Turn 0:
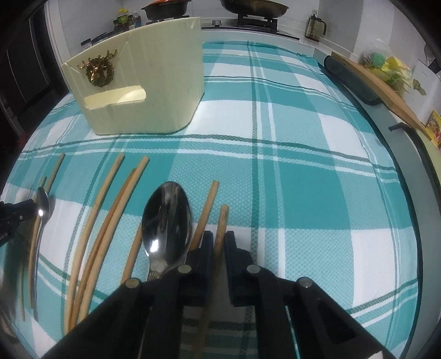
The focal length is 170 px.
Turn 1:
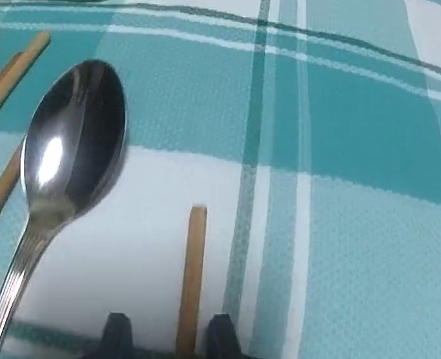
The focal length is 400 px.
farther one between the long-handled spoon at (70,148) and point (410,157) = Point (410,157)
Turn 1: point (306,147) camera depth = 16.4 cm
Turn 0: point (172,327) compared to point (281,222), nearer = Point (172,327)
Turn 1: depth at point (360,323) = 12.7 cm
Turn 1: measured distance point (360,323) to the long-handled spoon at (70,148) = 11.8 cm
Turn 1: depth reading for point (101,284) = 12.5 cm
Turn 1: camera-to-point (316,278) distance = 13.4 cm
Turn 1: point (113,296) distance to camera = 12.3 cm
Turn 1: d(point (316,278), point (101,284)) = 7.4 cm
